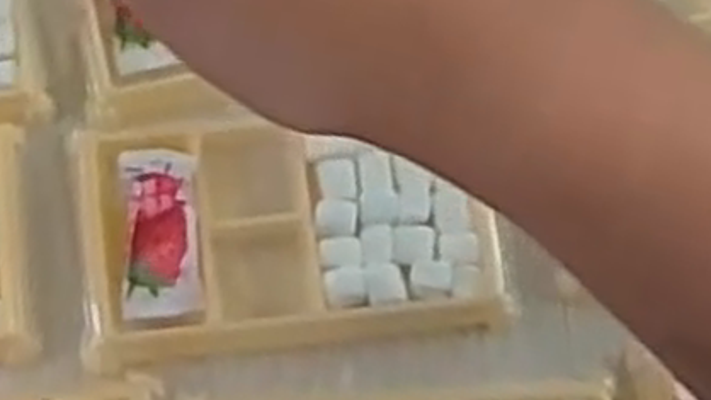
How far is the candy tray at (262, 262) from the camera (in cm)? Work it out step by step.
Endpoints: (79, 254), (494, 221)
True size: about 13.5 cm
Size in pixels = sqrt((494 - 79)^2 + (254 - 221)^2) = 416 px
Focal length: about 1300 px
Depth = focal length * true size / size in pixels = 1300 * 13.5 / 416 = 42.2 cm
